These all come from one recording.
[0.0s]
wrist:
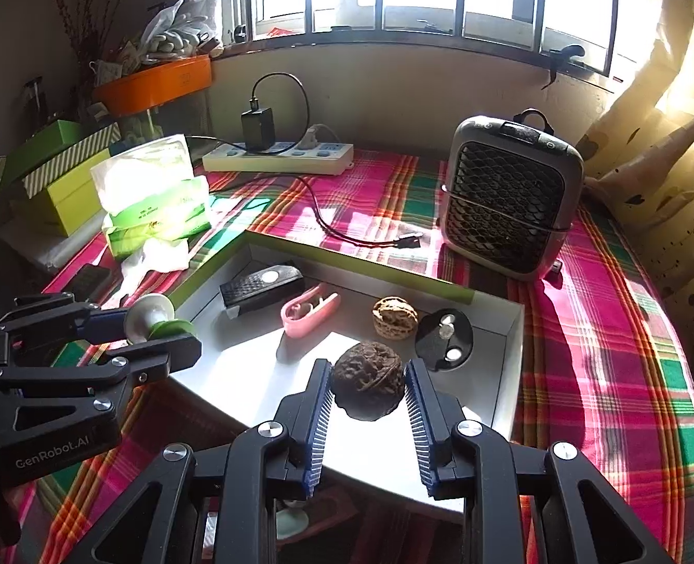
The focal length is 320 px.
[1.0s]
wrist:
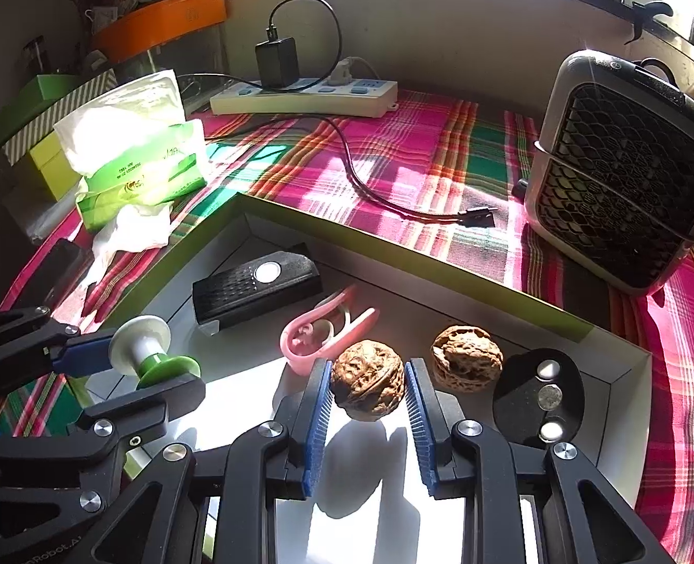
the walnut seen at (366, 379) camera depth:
104 millimeters.
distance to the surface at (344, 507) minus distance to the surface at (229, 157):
-181 millimeters.
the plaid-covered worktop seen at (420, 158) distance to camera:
257 millimeters.
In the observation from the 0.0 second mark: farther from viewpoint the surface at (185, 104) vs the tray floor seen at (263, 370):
The surface at (185, 104).
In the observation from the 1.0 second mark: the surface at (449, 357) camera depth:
118 millimeters.
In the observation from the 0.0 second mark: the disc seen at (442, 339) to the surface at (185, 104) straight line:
666 millimeters.
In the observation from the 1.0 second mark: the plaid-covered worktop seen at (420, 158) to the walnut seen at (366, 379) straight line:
215 millimeters.
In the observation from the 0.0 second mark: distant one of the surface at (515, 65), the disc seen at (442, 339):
The surface at (515, 65).
